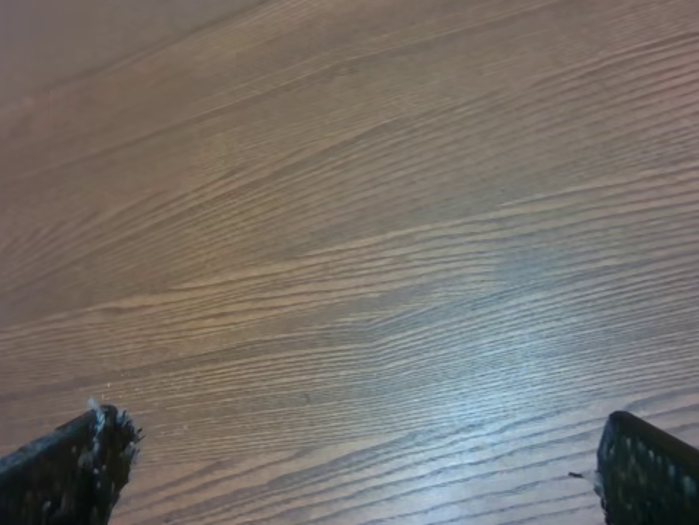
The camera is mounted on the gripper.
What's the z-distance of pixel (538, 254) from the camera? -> around 35.5 cm
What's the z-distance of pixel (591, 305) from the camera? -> around 32.7 cm
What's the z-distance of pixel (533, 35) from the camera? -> around 43.9 cm
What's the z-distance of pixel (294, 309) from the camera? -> around 40.8 cm
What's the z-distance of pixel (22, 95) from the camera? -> around 70.5 cm
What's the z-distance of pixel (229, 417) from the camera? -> around 38.9 cm
